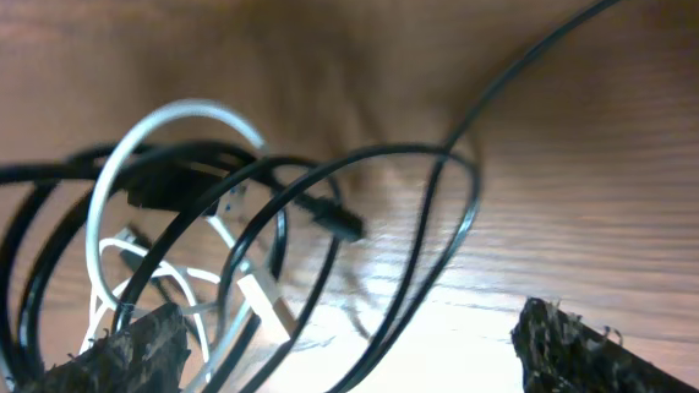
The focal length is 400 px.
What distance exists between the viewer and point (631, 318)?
16.4 cm

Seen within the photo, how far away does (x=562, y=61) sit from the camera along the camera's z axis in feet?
0.555

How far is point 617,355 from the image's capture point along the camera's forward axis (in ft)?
0.218

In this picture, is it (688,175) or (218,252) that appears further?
(218,252)

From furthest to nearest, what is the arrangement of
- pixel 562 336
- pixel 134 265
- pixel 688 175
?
pixel 134 265 → pixel 688 175 → pixel 562 336

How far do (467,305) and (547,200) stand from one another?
0.060m

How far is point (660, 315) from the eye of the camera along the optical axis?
0.161 metres

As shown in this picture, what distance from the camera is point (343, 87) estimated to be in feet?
0.658

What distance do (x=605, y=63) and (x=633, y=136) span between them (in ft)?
0.106

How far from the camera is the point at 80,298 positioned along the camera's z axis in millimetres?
268

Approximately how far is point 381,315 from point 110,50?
23.2 centimetres

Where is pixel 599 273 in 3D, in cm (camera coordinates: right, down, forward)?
(10.5, 3.3, 16.7)

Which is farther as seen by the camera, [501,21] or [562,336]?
[501,21]

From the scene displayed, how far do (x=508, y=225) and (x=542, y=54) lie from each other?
0.248ft

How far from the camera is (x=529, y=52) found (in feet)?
0.567

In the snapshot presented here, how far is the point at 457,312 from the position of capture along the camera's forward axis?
0.614ft

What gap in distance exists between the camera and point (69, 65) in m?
0.261

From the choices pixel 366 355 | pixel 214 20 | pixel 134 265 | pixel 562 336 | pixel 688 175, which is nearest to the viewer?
pixel 562 336

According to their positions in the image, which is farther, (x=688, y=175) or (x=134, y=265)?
(x=134, y=265)

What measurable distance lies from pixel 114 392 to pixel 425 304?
0.144 meters

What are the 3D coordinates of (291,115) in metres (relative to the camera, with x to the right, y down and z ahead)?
(-0.031, -0.043, 0.210)

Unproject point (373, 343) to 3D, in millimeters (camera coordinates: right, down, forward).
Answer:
(12, 75, 201)

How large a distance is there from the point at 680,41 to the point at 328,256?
0.174 m
